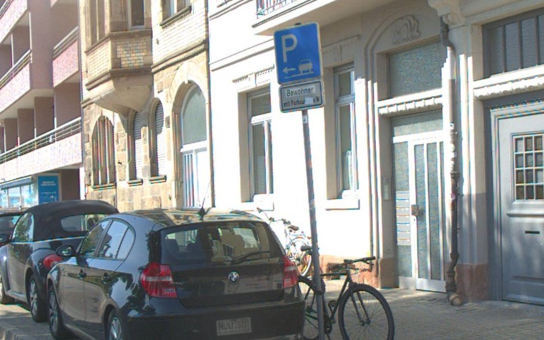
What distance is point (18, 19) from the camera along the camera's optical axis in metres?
34.7

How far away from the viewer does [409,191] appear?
1309cm

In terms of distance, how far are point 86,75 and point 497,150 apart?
19.0 metres

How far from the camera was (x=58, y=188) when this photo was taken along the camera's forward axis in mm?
37054

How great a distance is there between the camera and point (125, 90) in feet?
72.5

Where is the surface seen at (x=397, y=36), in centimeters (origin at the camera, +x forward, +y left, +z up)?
(1294, -178, 181)

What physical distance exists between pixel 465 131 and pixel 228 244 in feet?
15.1

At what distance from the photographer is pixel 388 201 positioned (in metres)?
13.4

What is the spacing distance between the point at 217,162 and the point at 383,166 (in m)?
5.83

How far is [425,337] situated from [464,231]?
2.81m

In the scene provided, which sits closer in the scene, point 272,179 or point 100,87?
point 272,179

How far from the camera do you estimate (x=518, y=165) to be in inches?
437

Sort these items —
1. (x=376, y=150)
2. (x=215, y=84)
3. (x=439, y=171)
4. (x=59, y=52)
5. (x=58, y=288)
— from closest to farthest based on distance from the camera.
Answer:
(x=58, y=288) → (x=439, y=171) → (x=376, y=150) → (x=215, y=84) → (x=59, y=52)

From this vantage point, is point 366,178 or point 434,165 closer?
point 434,165

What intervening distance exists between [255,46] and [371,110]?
379cm

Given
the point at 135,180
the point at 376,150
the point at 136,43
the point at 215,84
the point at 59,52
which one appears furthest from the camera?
the point at 59,52

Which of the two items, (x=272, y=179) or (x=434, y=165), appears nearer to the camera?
(x=434, y=165)

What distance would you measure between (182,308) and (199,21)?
41.2 ft

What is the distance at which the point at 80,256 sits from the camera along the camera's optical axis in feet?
30.7

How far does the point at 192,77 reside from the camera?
770 inches

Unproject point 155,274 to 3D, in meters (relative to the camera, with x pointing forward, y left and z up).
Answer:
(7.33, 0.96, -0.82)

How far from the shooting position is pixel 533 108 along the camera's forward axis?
1082cm

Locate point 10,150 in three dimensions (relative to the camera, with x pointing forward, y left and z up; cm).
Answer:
(4467, 1313, 94)
